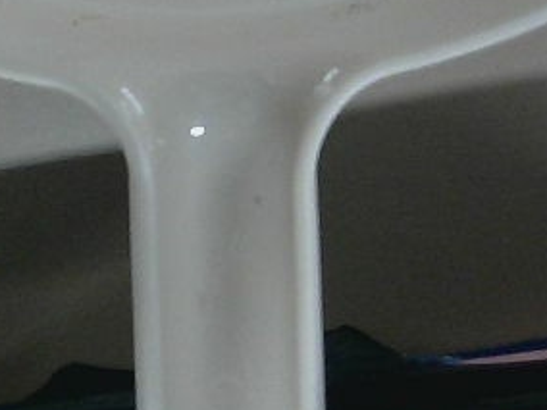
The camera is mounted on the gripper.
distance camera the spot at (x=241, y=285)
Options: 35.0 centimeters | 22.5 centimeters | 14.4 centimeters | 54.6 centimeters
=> 14.4 centimeters
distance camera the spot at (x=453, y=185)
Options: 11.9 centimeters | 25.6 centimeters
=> 25.6 centimeters
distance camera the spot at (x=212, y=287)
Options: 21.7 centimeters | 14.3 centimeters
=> 14.3 centimeters
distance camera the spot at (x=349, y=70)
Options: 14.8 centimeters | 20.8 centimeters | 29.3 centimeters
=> 14.8 centimeters
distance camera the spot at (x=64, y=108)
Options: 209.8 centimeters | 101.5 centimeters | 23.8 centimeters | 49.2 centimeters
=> 23.8 centimeters
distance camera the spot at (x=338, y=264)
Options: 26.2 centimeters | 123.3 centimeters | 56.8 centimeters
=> 26.2 centimeters
